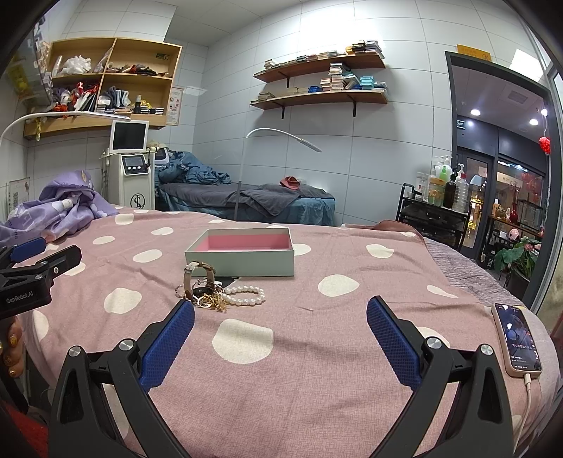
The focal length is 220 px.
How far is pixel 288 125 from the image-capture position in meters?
1.728

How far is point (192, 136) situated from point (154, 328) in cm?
327.5

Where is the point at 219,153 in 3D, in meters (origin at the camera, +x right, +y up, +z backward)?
(-0.749, 1.002, -2.388)

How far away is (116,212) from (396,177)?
5.154 feet

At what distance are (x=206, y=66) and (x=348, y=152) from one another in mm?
2659

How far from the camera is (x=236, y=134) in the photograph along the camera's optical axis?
214.9cm

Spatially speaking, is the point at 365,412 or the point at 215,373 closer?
the point at 365,412

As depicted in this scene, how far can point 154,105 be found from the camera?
152.8 cm

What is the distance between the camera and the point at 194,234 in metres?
0.582

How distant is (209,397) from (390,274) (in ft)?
1.156

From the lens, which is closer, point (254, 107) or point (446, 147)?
point (446, 147)

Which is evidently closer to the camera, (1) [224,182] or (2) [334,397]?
(2) [334,397]

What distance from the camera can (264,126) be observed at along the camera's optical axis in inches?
74.59

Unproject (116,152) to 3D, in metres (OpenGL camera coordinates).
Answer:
(-1.300, 0.672, -1.238)

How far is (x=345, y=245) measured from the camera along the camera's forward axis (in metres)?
0.506

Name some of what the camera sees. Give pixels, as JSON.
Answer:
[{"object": "beige strap", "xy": [199, 273]}, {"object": "white pearl bracelet", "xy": [246, 294]}, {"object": "phone", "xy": [517, 340]}]

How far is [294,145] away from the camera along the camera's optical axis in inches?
68.15

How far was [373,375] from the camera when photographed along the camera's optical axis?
0.514 ft
